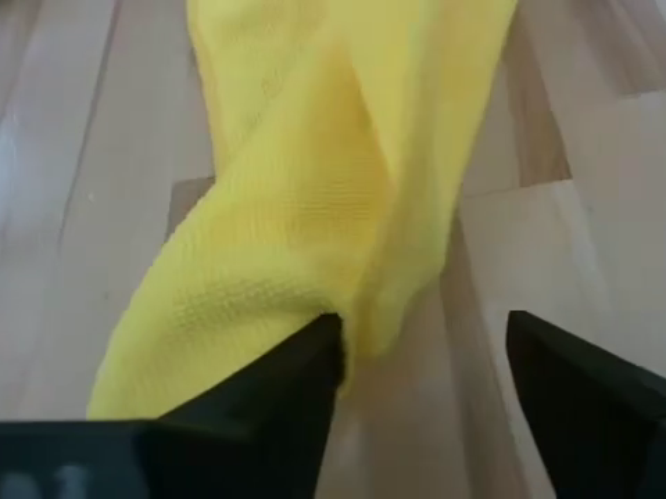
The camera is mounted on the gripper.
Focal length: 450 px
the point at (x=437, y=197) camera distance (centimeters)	12.4
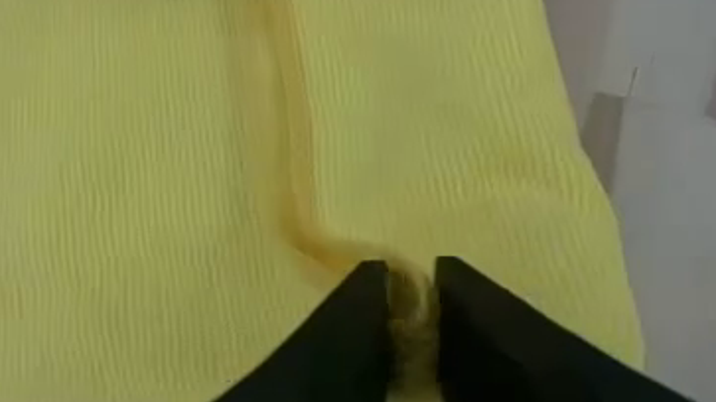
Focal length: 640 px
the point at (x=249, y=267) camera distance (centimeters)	15.0
